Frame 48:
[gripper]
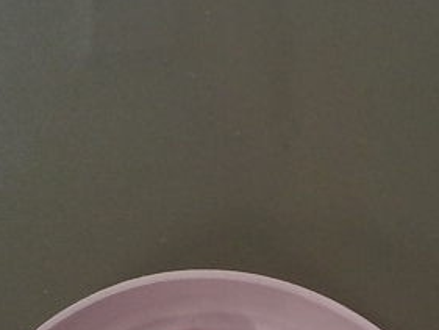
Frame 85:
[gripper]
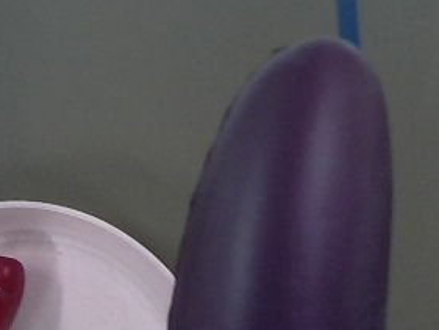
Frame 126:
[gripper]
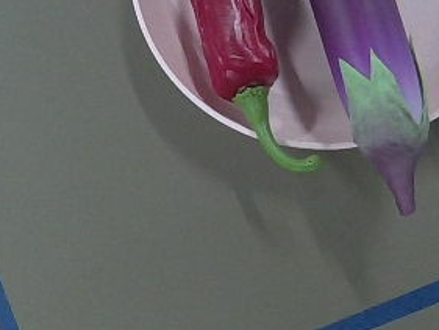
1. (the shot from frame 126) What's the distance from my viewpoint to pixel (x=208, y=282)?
38.4 centimeters
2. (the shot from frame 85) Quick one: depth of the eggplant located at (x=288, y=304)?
12.1 centimeters
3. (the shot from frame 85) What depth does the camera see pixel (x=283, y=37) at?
36.3 centimeters
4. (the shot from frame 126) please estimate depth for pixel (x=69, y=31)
40.6 centimeters
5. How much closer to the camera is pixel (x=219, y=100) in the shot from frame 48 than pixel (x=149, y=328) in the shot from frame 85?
6.3 centimeters
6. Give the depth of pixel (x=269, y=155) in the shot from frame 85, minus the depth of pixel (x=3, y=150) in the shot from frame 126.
-27.8 centimeters
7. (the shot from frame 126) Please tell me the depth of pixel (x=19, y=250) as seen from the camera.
40.3 centimeters
